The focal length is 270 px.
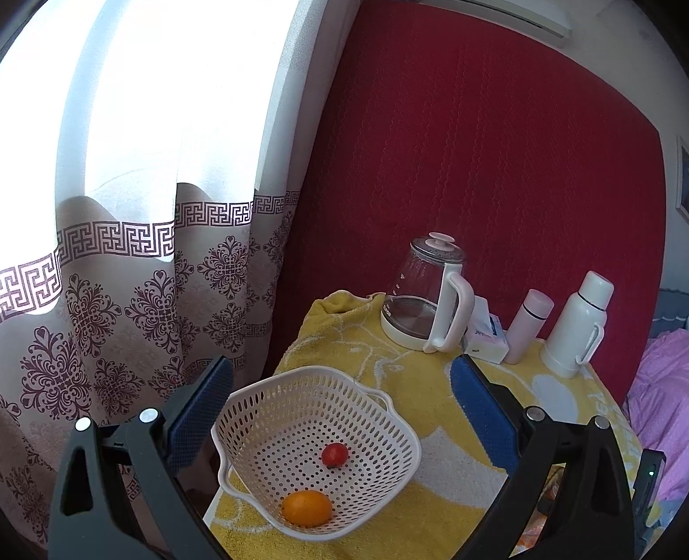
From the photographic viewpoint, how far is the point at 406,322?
19.14 inches

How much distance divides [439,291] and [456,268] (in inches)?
1.95

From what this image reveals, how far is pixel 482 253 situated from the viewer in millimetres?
828

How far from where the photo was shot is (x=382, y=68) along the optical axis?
0.80 m

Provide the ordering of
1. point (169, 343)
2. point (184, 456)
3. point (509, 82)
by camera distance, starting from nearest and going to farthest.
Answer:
point (184, 456), point (169, 343), point (509, 82)

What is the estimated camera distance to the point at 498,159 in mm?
773

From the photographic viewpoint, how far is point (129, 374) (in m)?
0.36

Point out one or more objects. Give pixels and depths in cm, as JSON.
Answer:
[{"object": "curtain", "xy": [123, 280], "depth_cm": 30.2}, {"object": "white basket", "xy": [316, 430], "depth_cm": 28.6}, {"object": "counter", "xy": [435, 381], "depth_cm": 40.5}, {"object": "kettle", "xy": [427, 298], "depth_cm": 46.2}]

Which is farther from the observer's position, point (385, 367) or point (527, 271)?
point (527, 271)

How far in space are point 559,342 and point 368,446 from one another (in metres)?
0.52

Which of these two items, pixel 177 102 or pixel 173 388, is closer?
pixel 177 102

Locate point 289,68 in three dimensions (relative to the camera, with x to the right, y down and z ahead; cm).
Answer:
(-13.9, -54.8, 53.4)

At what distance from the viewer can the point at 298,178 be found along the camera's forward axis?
0.88 m

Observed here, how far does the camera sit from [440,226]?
0.85 metres

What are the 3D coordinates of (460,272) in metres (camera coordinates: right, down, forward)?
(0.198, -0.012, 0.433)

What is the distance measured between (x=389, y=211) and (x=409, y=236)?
0.359 ft

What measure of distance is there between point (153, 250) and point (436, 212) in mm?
804

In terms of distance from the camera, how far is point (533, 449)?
0.05 m
